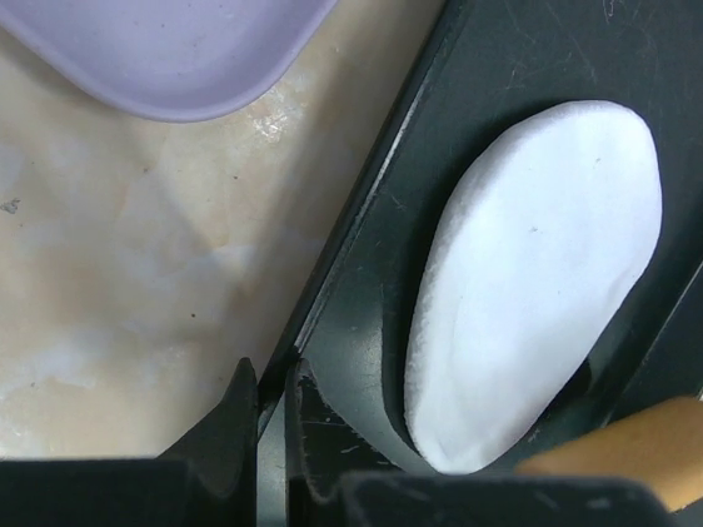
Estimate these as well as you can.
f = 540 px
**Which object has less sideways clearance from the picture's right border, the rolling pin at (674,447) or the dough at (546,238)?**
The rolling pin

**Suppose the dough at (546,238) stays put and the rolling pin at (674,447) gets nudged away from it. Seen from the camera, does the rolling pin at (674,447) slide left or right?**
Right

**If the image is read out row by row starting from the top, is the rolling pin at (674,447) reached before the dough at (546,238)?**
No

